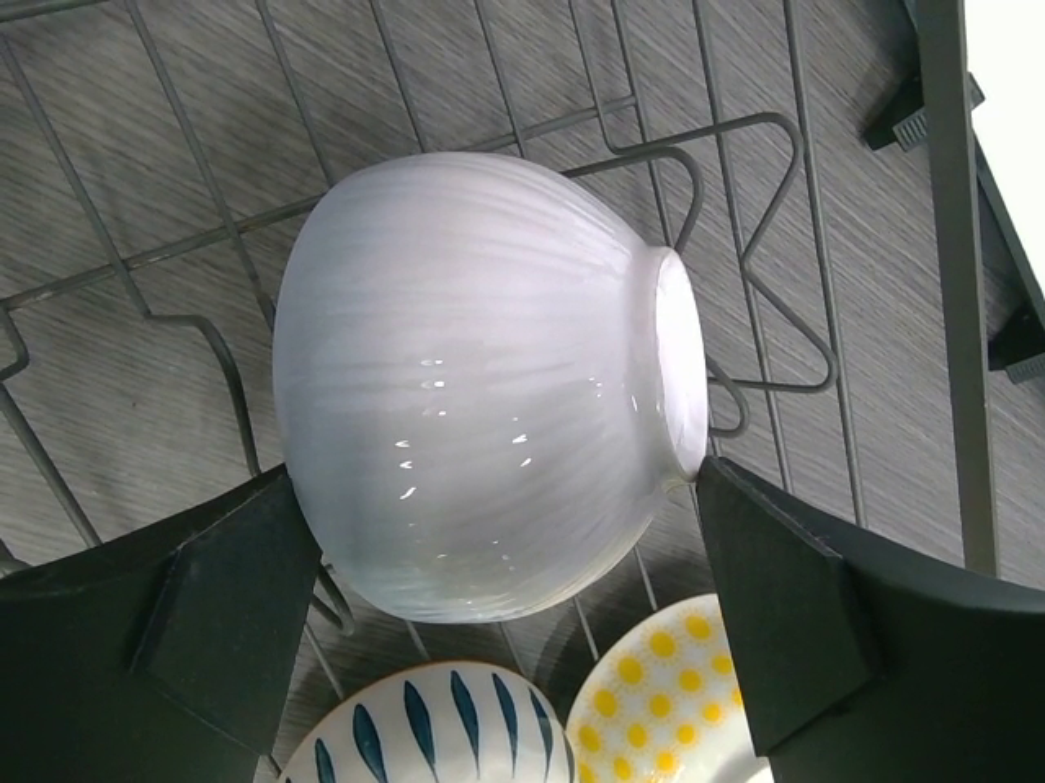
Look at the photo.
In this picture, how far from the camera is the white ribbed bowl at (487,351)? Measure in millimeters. Roughly 109 millimeters.
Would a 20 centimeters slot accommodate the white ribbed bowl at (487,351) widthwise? Yes.
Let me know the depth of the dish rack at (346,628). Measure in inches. Roughly 9.3 inches.
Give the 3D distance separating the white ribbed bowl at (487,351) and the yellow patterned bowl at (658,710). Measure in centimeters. Roughly 18.7 centimeters.
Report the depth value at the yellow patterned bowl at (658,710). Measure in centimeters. Roughly 23.6 centimeters.
